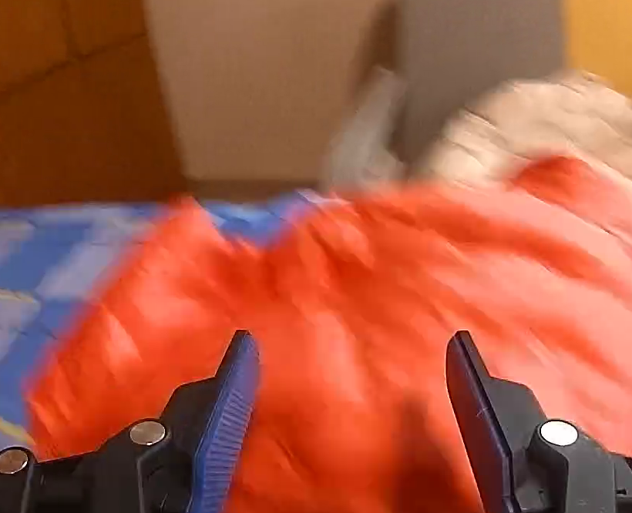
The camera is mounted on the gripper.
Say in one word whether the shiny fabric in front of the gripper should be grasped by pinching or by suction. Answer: Pinching
Point (455, 511) vs the spot near (393, 328), which is nearer the lens? Answer: point (455, 511)
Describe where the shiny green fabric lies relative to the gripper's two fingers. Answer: The shiny fabric is orange-red, not green, and it lies in front of and between the two fingers.
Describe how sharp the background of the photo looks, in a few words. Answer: Blurry, not sharp
Does point (153, 148) lie farther from the camera than point (179, 440)? Yes or no? Answer: yes
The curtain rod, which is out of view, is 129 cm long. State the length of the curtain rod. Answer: 129 cm
Looking at this photo, what's the depth of point (68, 262)? Answer: 21.3 in
